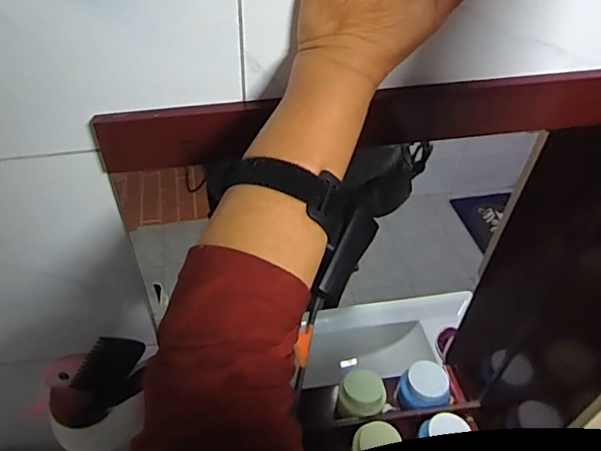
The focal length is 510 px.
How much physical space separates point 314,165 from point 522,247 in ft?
1.777

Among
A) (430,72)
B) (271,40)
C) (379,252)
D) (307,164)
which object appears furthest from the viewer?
(379,252)

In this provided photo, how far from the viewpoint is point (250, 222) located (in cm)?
29.3

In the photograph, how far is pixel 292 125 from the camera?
31.9 cm

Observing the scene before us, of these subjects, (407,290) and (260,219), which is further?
(407,290)

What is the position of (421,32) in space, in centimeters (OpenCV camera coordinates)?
(8.0, -12.9, 34.7)

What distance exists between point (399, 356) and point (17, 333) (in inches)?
41.99

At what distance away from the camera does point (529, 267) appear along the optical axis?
0.766m

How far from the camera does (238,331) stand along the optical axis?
263 millimetres

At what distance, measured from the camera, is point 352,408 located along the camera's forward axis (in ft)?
3.029

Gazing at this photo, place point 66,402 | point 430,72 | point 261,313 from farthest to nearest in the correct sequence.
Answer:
point 66,402 > point 430,72 > point 261,313

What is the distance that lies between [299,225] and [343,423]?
0.730 m

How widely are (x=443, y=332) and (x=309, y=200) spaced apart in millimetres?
1253

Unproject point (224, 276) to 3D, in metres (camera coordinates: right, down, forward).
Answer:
(-0.042, 0.028, 0.276)

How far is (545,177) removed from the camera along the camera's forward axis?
689mm

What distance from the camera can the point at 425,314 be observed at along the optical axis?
149.8 cm

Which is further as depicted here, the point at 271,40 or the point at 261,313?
the point at 271,40

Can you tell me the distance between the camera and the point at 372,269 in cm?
261.1

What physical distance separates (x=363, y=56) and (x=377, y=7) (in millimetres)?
31

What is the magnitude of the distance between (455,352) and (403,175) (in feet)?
1.217

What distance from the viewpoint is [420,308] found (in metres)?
1.503

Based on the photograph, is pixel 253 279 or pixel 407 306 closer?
pixel 253 279

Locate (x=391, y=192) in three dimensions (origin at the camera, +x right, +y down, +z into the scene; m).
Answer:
(0.168, -0.062, 0.966)
